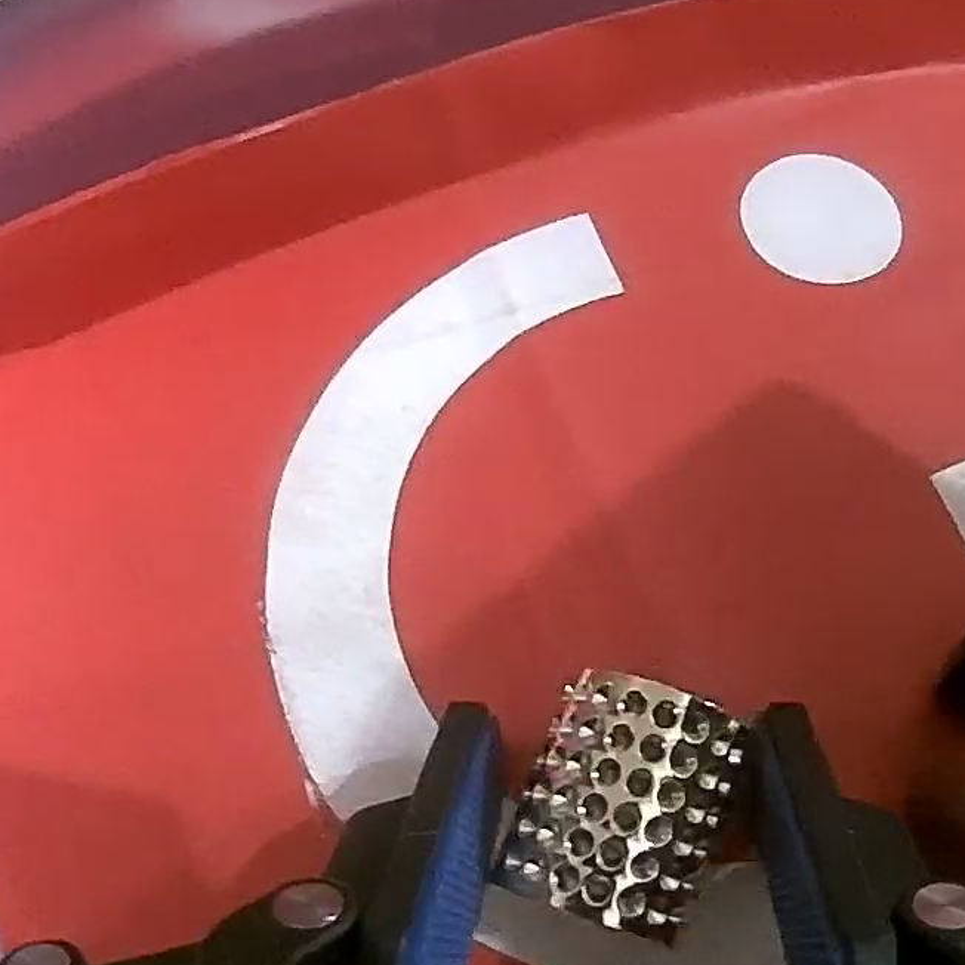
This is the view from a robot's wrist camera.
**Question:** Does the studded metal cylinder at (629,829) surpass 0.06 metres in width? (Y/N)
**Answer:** N

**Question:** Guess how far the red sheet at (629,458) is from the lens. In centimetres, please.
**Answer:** 14.8

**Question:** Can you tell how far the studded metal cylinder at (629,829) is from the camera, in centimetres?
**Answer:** 10.2

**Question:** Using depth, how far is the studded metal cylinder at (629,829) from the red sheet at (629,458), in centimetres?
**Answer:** 6.4

